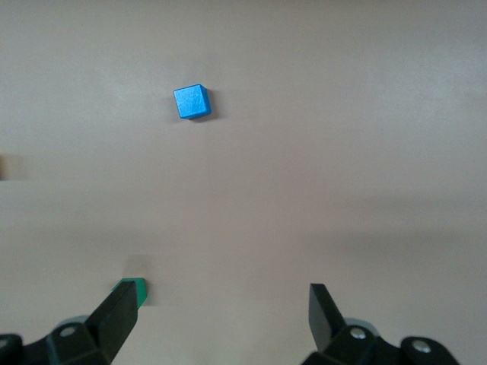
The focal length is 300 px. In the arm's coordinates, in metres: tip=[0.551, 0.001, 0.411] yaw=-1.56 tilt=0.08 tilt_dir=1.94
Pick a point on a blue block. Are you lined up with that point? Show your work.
Blue block: pixel (192, 98)
Where the gripper would land: (254, 183)
Error right in the image ≈ -0.102 m
Error up in the image ≈ 0.155 m
Image right, in the arm's axes = (cos(yaw), sin(yaw)) = (cos(-1.56), sin(-1.56)) = (0.011, -1.000)
Image up, in the arm's axes = (-sin(yaw), cos(yaw)) = (1.000, 0.011)
Move = error right · image right + error up · image up = -0.102 · (0.011, -1.000) + 0.155 · (1.000, 0.011) = (0.154, 0.104) m
New position = tip + move = (0.551, 0.001) + (0.154, 0.104) = (0.705, 0.105) m
Length of the move = √(0.154² + 0.104²) = 0.186 m
Lined up (within 0.02 m)? 0.186 ≥ 0.02, so no
